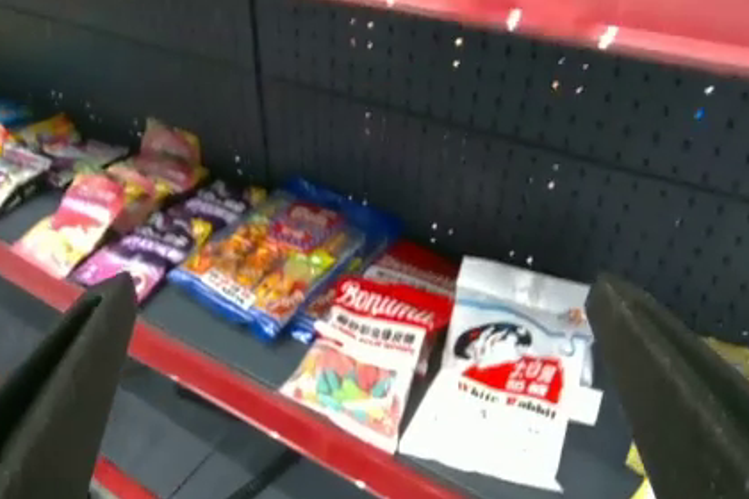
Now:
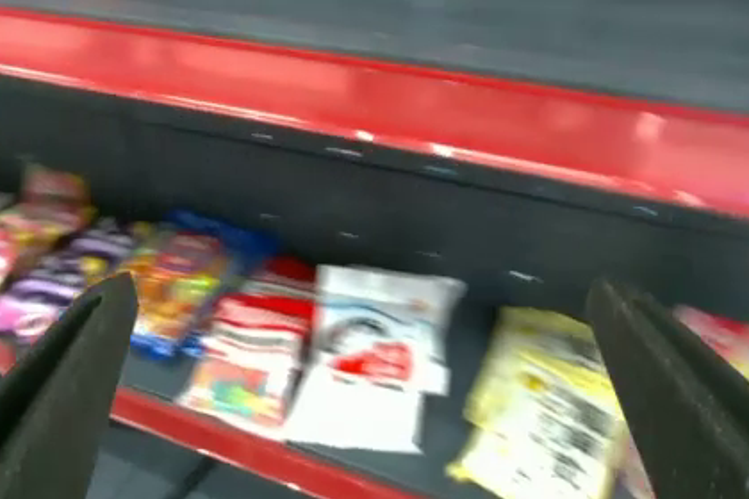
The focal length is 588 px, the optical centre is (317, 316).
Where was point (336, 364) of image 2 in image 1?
[470, 373]
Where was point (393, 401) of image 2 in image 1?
[535, 427]
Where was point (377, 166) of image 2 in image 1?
[543, 146]
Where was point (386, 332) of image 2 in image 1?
[534, 343]
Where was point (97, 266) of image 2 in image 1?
[204, 230]
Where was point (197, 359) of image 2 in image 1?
[306, 345]
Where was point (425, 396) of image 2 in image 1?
[569, 424]
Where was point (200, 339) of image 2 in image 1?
[312, 323]
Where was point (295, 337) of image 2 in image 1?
[421, 335]
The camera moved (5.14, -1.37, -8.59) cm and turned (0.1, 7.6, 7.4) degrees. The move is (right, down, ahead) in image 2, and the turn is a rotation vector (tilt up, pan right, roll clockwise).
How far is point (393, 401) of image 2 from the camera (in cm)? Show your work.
Same point in image 1: (535, 427)
Lens distortion: small
Corrected for the turn = (535, 427) rotated by (-0.1, -7.6, -7.4) degrees = (462, 401)
Shift in x = 462 - 393 = 69 px
Pixels from centre = 462 - 317 = 145 px
Depth = (focal length × move right - pixels from centre × move ahead) / shift = (588 × 5.14 - 145 × (-8.59)) / 69 = (3022.32 - (-1245.55)) / 69 = 4267.87 / 69 = 61.9 cm
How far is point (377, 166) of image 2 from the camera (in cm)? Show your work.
Same point in image 1: (543, 146)
Lens distortion: small
Corrected for the turn = (543, 146) rotated by (-0.1, -7.6, -7.4) degrees = (435, 132)
Shift in x = 435 - 377 = 58 px
Pixels from centre = 435 - 317 = 118 px
Depth = (focal length × move right - pixels from centre × move ahead) / shift = (588 × 5.14 - 118 × (-8.59)) / 58 = (3022.32 - (-1013.62)) / 58 = 4035.94 / 58 = 69.6 cm
